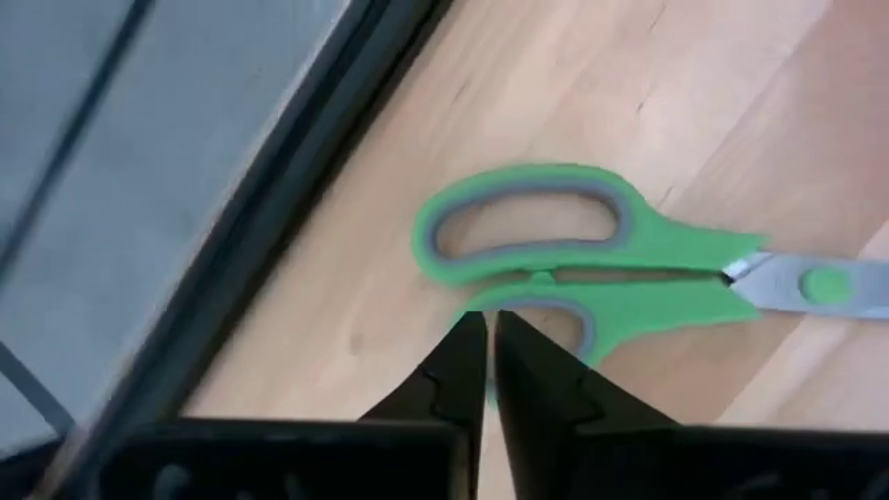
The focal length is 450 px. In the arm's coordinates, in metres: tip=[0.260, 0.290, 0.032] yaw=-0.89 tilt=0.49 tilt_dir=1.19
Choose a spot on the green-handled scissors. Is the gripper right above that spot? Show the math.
Green-handled scissors: pixel (557, 264)
Going straight down, the gripper lands at: (511, 321)
Error right in the picture ≈ 0.015 m
Error up in the picture ≈ 0.019 m
Picture right, in the arm's axes = (cos(yaw), sin(yaw)) = (cos(-0.89), sin(-0.89)) = (0.629, -0.777)
Picture up, in the arm's axes = (-sin(yaw), cos(yaw)) = (0.777, 0.629)
Move = error right · picture right + error up · picture up = 0.015 · (0.629, -0.777) + 0.019 · (0.777, 0.629) = (0.024, 0.000) m
Target = tip + move = (0.260, 0.290) + (0.024, 0.000) = (0.284, 0.290) m
Distance to move = √(0.024² + 0.000²) = 0.024 m
Lined up (within 0.02 m)? 0.024 ≥ 0.02, so no
